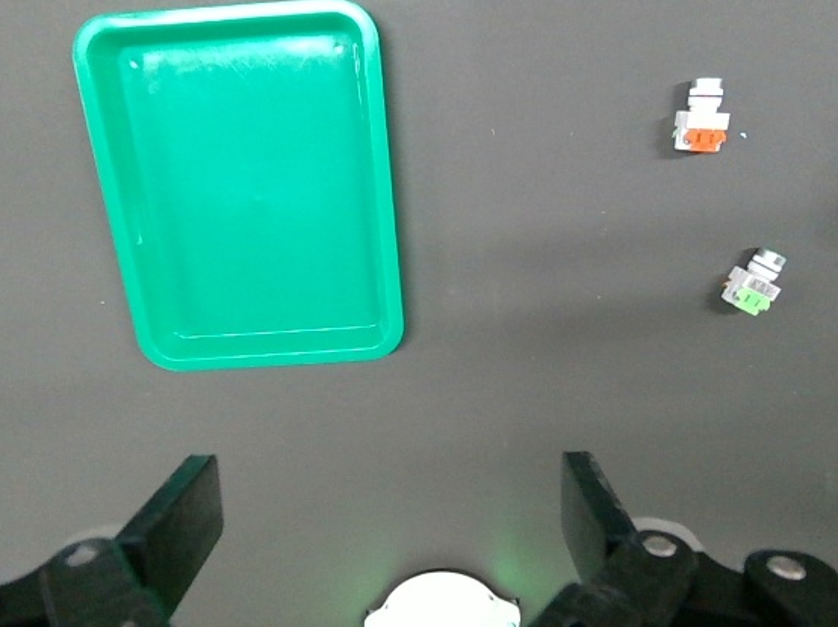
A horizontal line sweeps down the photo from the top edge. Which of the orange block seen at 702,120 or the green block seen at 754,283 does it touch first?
the orange block
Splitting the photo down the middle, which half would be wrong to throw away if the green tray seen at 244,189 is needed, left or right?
left
